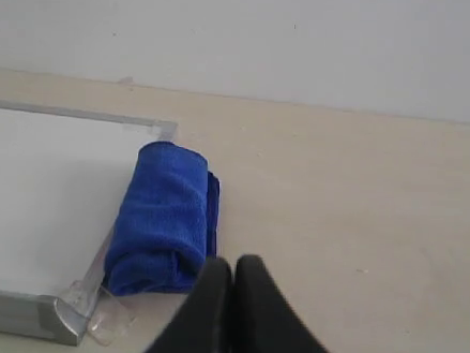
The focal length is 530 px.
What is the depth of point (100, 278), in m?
0.379
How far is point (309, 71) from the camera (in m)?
0.643
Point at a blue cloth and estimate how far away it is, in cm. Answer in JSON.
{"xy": [165, 228], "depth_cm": 38.5}
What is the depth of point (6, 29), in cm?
66.7
